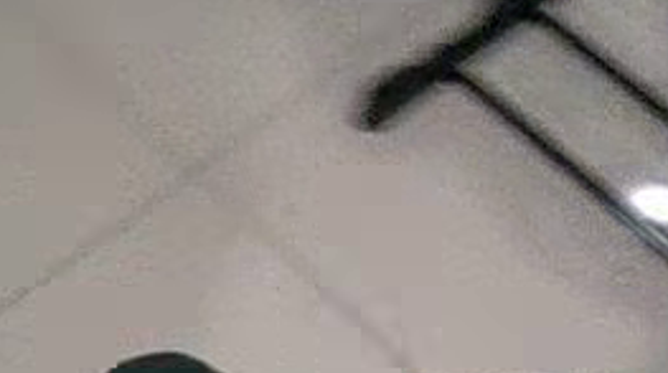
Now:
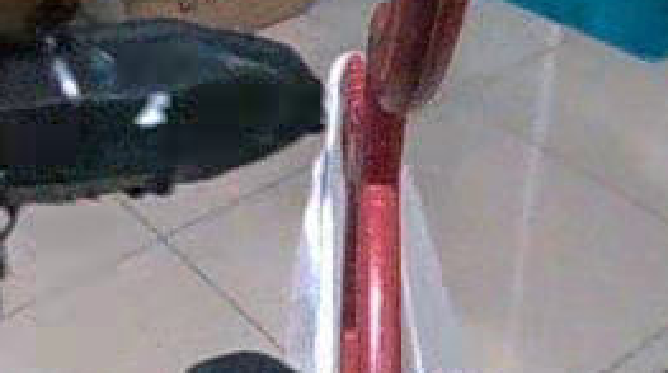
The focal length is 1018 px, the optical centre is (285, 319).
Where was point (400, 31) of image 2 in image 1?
out of view
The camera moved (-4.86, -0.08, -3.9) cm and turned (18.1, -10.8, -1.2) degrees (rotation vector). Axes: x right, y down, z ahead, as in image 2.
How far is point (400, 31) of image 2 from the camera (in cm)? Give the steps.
In image 1: out of view, so can't triangulate
Depth ≈ 7.7 cm
